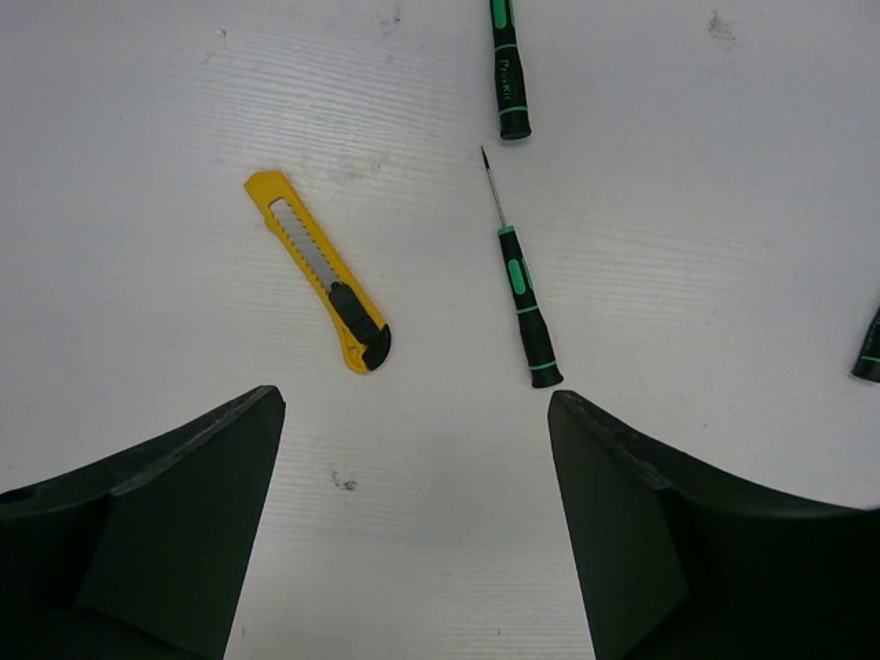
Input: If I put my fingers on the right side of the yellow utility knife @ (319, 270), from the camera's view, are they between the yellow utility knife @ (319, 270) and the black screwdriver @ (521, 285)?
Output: Yes.
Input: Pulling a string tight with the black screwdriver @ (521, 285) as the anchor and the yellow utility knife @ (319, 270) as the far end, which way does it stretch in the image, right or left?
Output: Left.
